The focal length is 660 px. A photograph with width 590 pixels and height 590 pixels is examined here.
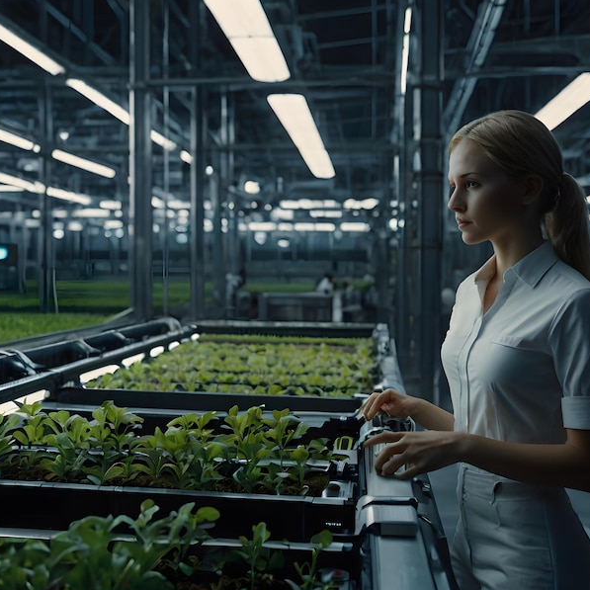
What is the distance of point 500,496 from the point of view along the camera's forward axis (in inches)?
43.8

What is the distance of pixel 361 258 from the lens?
11929 mm

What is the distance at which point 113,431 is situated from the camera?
1.62 meters

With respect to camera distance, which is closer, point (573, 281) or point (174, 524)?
point (174, 524)

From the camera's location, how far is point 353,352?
11.1ft

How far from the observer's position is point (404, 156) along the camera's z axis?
245 inches

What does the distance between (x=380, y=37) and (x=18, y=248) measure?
554 centimetres

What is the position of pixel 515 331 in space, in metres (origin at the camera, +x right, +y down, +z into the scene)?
(0.35, 0.06, 1.06)

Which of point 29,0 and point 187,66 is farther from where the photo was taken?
point 187,66

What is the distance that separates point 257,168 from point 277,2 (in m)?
7.74

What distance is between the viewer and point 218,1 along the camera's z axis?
350 centimetres

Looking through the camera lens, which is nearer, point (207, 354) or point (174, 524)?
point (174, 524)

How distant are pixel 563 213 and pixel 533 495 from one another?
0.48 m

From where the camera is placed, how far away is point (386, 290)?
9948 millimetres

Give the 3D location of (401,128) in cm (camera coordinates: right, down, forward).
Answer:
(116, -180, 716)

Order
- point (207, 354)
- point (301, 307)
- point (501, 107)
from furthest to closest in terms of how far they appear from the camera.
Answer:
point (301, 307) → point (501, 107) → point (207, 354)

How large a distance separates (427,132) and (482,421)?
349 cm

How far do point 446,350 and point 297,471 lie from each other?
37cm

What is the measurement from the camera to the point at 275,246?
468 inches

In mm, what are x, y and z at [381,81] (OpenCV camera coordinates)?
(685, -1682, 5189)

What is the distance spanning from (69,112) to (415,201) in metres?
4.98

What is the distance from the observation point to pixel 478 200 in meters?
1.10

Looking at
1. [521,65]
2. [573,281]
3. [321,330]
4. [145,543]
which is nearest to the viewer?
[145,543]
